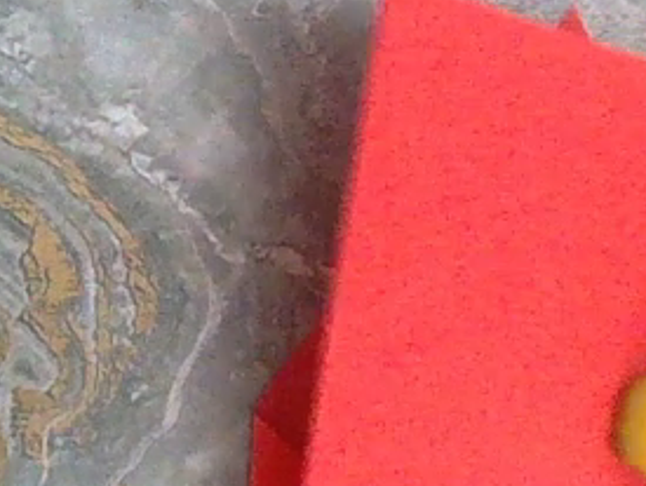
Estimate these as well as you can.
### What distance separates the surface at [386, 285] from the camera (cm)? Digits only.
13.3

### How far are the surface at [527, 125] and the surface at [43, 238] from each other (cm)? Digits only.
7.4

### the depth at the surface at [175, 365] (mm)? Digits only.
128

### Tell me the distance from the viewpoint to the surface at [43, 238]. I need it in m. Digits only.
0.114

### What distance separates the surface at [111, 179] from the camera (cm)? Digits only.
11.9

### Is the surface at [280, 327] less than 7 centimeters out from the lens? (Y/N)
N

